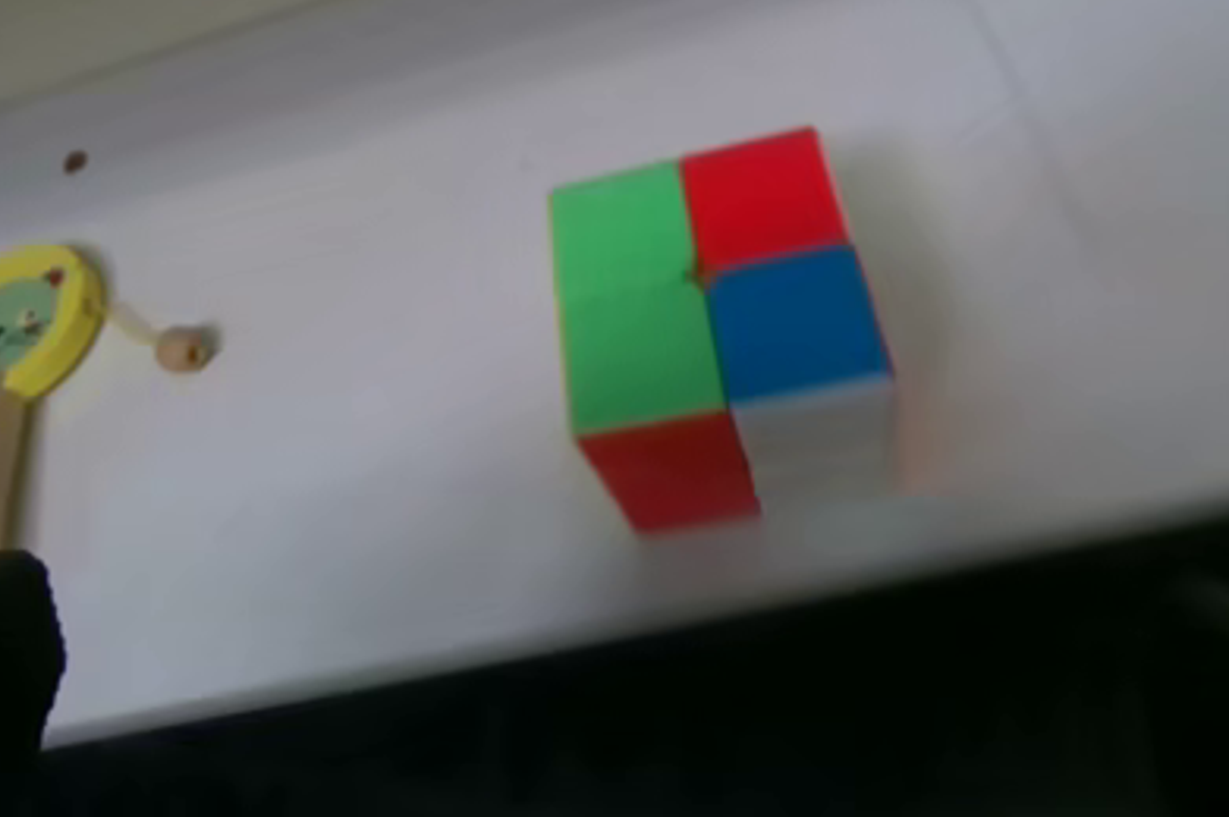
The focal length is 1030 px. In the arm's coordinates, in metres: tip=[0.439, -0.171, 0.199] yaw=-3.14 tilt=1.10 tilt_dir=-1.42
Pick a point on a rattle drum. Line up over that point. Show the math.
Rattle drum: pixel (4, 366)
Spot straight below the gripper: (716, 756)
Error right in the image: about -0.177 m
Error up in the image: about 0.092 m
Image right, in the arm's axes = (cos(yaw), sin(yaw)) = (cos(-3.14), sin(-3.14)) = (-1.000, -0.002)
Image up, in the arm's axes = (-sin(yaw), cos(yaw)) = (0.002, -1.000)
Move = error right * image right + error up * image up = -0.177 * (-1.000, -0.002) + 0.092 * (0.002, -1.000) = (0.177, -0.092) m
New position = tip + move = (0.439, -0.171) + (0.177, -0.092) = (0.616, -0.263) m
Length of the move = sqrt(0.177^2 + (-0.092)^2) = 0.199 m
Already lined up (within 0.02 m)? 0.199 >= 0.02, so no
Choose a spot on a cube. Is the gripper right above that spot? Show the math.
Cube: pixel (727, 325)
Spot straight below the gripper: (716, 756)
Error right in the image: about 0.013 m
Error up in the image: about 0.058 m
Image right, in the arm's axes = (cos(yaw), sin(yaw)) = (cos(-3.14), sin(-3.14)) = (-1.000, -0.002)
Image up, in the arm's axes = (-sin(yaw), cos(yaw)) = (0.002, -1.000)
Move = error right * image right + error up * image up = 0.013 * (-1.000, -0.002) + 0.058 * (0.002, -1.000) = (-0.013, -0.058) m
New position = tip + move = (0.439, -0.171) + (-0.013, -0.058) = (0.426, -0.229) m
Length of the move = sqrt((-0.013)^2 + (-0.058)^2) = 0.059 m
Lined up (within 0.02 m)? 0.059 >= 0.02, so no
